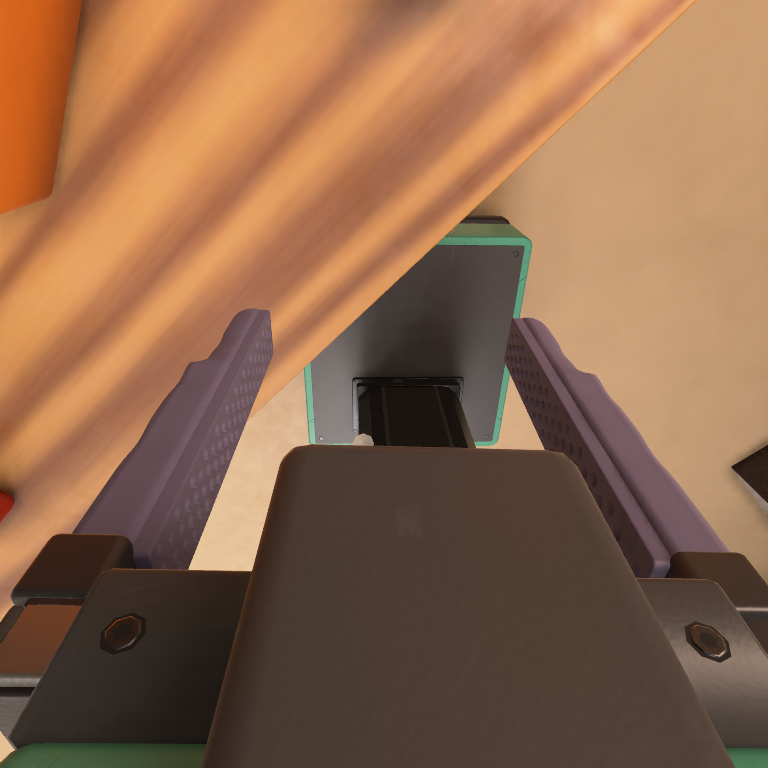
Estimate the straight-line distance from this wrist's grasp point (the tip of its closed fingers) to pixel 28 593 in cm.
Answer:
12.2

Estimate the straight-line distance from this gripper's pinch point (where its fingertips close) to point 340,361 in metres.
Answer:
0.741

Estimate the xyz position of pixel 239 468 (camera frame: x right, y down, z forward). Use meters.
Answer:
(-0.395, 0.231, 1.328)

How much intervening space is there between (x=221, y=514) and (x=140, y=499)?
143.9 cm

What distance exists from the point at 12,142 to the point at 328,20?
0.529ft

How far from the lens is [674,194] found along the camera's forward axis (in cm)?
101.8

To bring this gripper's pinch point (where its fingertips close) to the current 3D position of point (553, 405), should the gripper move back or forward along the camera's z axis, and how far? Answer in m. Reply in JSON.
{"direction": "back", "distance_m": 0.043}

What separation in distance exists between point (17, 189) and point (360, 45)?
18.7 centimetres

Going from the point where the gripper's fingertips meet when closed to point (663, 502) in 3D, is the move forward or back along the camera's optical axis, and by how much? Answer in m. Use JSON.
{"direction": "back", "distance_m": 0.078}

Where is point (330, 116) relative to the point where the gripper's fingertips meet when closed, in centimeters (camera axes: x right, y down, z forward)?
(-3.2, -13.0, 9.8)

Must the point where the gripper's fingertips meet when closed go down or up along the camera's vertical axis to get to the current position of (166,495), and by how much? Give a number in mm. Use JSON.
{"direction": "down", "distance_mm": 37}

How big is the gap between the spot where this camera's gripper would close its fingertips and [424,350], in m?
0.739

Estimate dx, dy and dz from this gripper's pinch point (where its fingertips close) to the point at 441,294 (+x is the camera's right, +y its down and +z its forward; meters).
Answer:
(0.098, -0.140, 0.680)

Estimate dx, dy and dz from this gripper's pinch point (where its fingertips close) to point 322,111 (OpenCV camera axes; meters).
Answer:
(-0.036, -0.132, 0.097)

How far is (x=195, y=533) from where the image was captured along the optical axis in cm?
9.6

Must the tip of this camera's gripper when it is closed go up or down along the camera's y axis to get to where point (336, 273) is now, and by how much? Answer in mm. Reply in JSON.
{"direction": "up", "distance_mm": 54}

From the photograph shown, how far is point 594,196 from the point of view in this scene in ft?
3.319

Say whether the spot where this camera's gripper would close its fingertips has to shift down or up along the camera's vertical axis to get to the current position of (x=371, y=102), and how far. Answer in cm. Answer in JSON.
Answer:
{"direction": "up", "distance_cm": 13.6}

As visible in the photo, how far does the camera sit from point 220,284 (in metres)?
0.311

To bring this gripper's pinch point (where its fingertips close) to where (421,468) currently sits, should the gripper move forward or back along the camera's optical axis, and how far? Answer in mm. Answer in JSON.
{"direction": "back", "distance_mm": 120}
